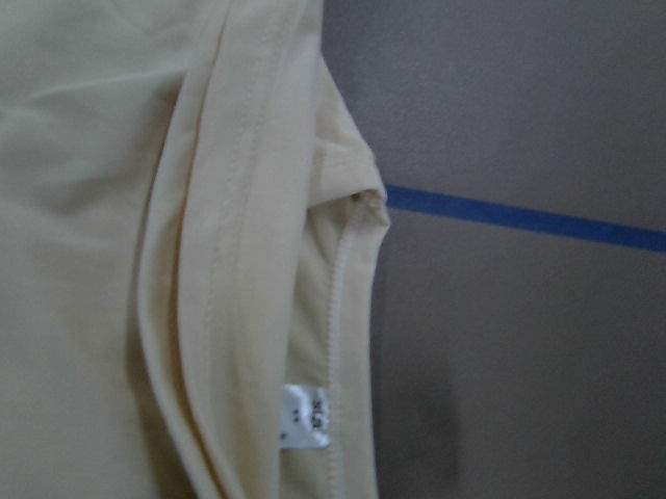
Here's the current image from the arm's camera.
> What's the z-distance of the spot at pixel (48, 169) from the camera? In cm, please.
16.1
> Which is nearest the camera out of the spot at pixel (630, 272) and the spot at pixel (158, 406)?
spot at pixel (158, 406)
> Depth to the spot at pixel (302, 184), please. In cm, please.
17.4
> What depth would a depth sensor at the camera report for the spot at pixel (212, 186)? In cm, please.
16.8
